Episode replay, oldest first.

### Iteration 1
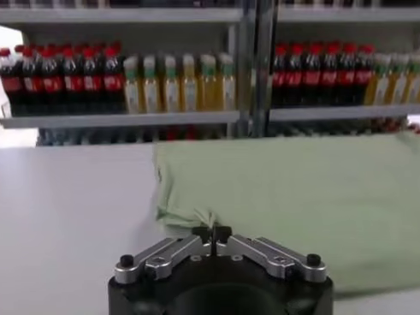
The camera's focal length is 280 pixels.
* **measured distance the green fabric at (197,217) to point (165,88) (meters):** 0.795
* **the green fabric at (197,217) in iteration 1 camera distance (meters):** 0.334
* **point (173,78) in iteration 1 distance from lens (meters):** 1.038

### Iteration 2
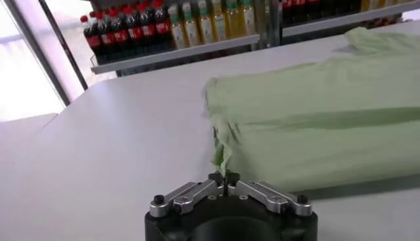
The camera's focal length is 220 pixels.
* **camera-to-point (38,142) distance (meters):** 0.404

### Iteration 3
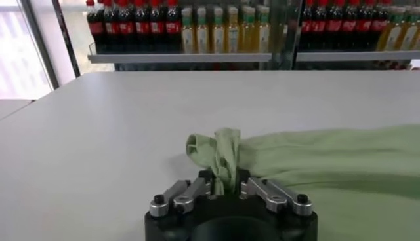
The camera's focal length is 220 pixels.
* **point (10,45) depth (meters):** 1.671
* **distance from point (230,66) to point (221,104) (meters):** 0.919
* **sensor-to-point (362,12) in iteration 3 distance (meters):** 0.984
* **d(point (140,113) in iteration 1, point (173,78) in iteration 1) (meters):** 0.181
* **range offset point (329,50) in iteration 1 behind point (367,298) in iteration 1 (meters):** 0.866
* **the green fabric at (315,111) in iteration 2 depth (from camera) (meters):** 0.312
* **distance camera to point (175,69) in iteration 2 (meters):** 0.607
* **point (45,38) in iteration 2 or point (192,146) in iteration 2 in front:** point (192,146) in iteration 2
